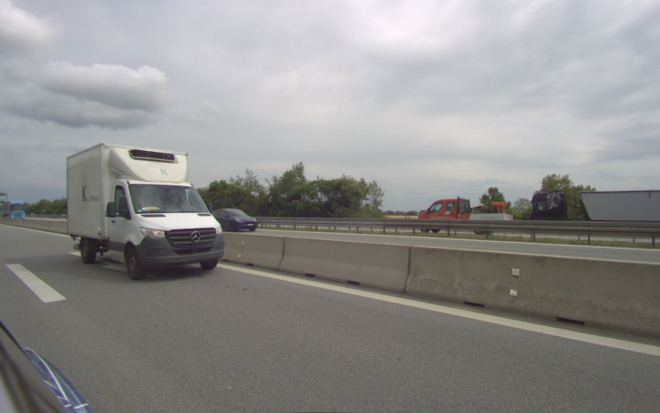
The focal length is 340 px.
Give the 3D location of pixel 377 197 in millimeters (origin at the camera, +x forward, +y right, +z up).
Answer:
(65332, 10102, 1412)

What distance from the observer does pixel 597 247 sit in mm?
12873

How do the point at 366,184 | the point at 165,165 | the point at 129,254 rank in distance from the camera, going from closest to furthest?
the point at 129,254 < the point at 165,165 < the point at 366,184

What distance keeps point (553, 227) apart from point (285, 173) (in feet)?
192

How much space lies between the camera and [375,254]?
665 centimetres

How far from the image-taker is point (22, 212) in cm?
7703

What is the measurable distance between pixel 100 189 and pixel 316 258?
644 centimetres

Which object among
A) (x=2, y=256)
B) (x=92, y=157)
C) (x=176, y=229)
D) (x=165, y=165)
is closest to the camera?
(x=176, y=229)

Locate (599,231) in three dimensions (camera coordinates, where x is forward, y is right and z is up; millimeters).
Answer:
(13850, 11078, -1029)

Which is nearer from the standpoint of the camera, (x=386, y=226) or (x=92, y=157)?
(x=92, y=157)

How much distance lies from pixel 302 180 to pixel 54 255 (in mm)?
57342

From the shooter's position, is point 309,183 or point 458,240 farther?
point 309,183

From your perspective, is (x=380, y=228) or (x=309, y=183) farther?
(x=309, y=183)

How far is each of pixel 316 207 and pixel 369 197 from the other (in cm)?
1012

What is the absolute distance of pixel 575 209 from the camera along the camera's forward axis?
2896cm

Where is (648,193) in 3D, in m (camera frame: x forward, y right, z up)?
(26.20, 24.69, 0.84)

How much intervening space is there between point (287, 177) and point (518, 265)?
66.0 m

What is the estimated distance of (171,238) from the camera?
869cm

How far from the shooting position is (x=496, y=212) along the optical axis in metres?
21.0

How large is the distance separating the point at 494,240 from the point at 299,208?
46.2 metres

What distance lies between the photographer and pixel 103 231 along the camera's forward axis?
867cm

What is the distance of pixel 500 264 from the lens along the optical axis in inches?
203

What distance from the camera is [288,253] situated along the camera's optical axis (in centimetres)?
834
